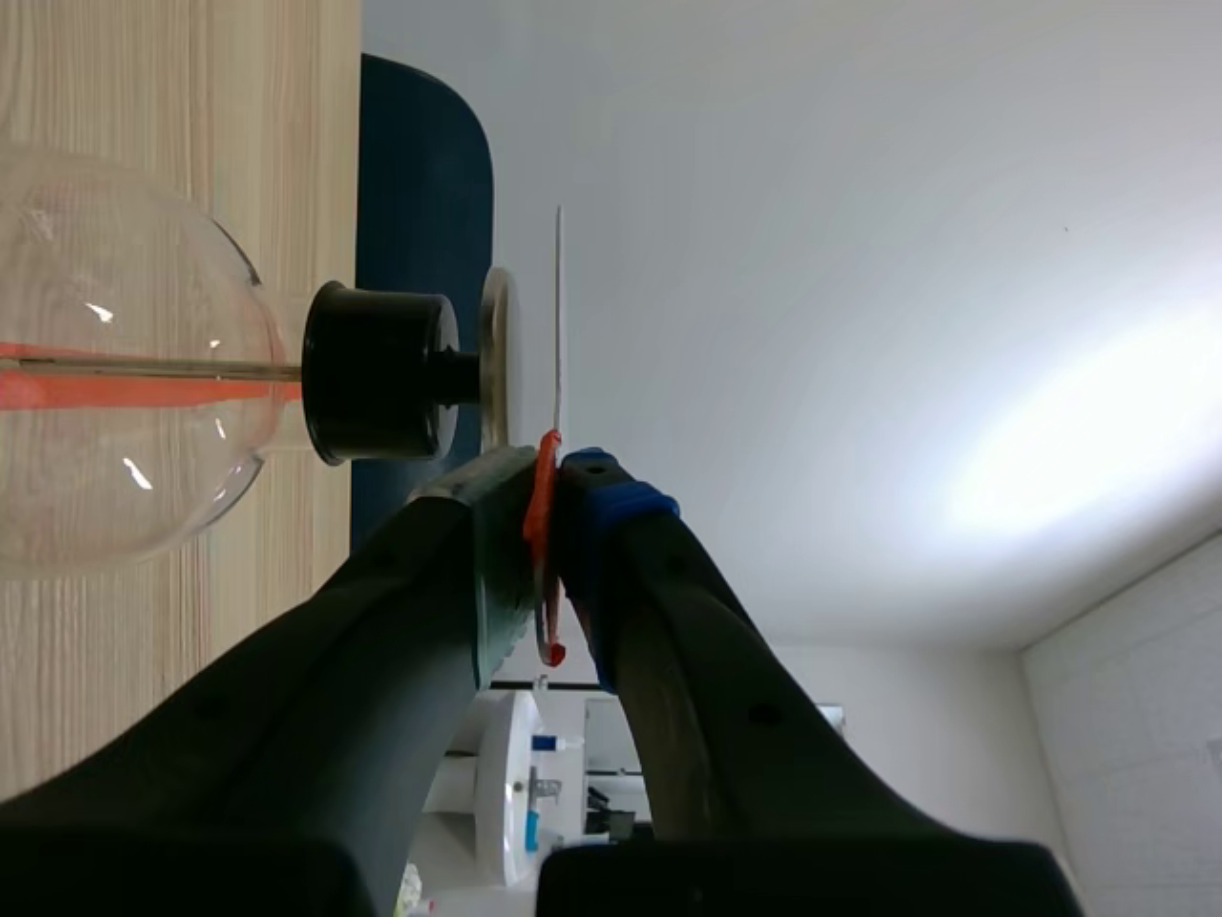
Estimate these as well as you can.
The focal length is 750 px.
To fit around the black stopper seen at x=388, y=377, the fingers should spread 0.04m.
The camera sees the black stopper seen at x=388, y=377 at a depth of 0.15m.
